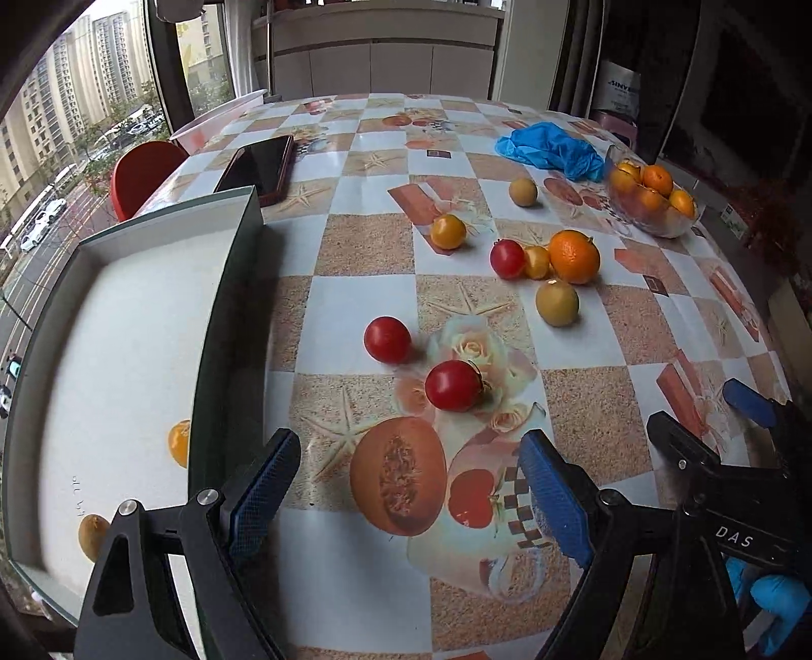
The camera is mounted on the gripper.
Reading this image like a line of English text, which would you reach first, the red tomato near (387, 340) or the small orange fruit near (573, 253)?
the red tomato
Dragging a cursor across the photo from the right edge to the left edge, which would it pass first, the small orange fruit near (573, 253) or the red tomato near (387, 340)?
the small orange fruit
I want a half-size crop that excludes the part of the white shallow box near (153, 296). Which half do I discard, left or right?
left
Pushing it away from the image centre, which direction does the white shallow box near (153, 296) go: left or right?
left
